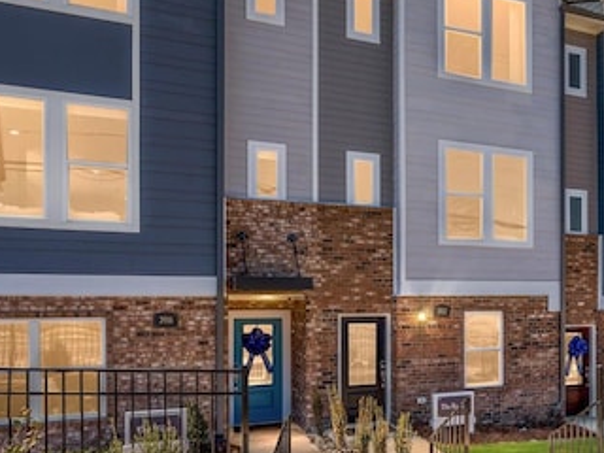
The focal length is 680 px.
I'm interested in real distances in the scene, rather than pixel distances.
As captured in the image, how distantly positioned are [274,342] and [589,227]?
748 centimetres

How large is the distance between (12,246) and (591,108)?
11.9m

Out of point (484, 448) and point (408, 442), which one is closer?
point (408, 442)

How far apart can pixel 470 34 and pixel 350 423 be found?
802 cm

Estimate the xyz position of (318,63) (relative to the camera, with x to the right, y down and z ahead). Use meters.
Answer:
(0.33, -2.98, 12.65)

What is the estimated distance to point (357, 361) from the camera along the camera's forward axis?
12552 mm

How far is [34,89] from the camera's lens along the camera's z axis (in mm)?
10622

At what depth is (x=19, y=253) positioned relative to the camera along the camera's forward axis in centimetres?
1036

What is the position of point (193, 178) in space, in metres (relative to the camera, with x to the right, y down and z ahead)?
(-1.68, -0.75, 11.20)

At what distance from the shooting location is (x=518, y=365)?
1336 centimetres

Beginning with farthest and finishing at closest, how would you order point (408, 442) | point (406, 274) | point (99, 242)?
point (406, 274) → point (99, 242) → point (408, 442)

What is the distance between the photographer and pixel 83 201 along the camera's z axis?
35.6 ft

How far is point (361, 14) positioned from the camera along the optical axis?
42.8 feet

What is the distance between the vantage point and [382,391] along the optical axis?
1251cm

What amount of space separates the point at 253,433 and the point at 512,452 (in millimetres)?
4630

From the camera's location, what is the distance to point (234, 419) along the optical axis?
11959 mm

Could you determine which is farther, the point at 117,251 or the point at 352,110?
the point at 352,110

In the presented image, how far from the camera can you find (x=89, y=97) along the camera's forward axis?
35.6ft

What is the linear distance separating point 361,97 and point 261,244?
11.3 ft

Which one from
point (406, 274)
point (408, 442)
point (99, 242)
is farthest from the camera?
point (406, 274)

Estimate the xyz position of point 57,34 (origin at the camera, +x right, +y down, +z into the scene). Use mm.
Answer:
(-3539, -2805, 10759)

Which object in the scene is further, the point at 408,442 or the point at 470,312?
the point at 470,312

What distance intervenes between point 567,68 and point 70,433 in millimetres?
12158
